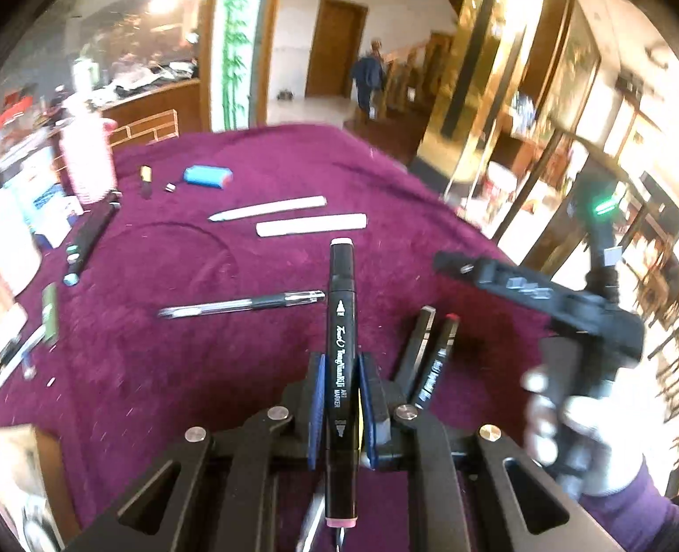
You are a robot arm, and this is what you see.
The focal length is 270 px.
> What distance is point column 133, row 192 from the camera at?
32.7 centimetres
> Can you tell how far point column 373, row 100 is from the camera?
281.4 centimetres
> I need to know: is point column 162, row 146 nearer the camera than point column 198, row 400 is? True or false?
false
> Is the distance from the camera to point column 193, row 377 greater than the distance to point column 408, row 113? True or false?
false
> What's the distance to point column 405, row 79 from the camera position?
270.7 centimetres
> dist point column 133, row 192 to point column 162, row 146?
19.4 centimetres
